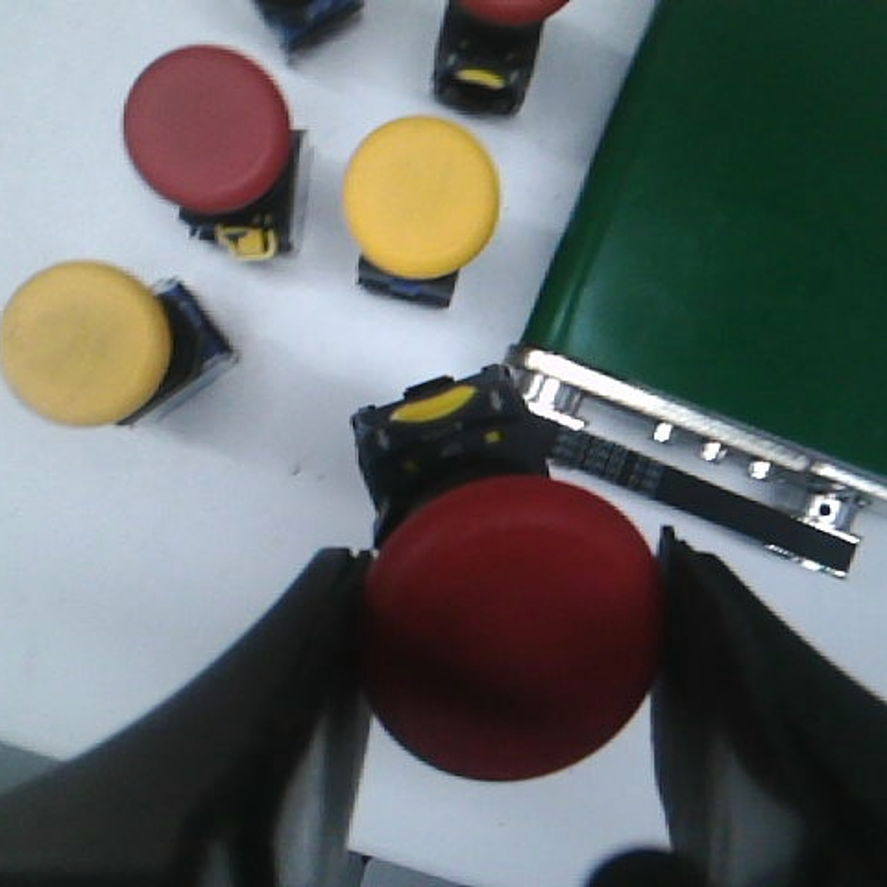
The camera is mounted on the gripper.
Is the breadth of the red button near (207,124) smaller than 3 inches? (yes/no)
yes
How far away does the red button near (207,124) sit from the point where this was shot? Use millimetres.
The depth is 213 millimetres.
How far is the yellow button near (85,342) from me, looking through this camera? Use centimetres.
21.1 centimetres or so.
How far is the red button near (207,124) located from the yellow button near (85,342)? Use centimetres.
roughly 5.8 centimetres
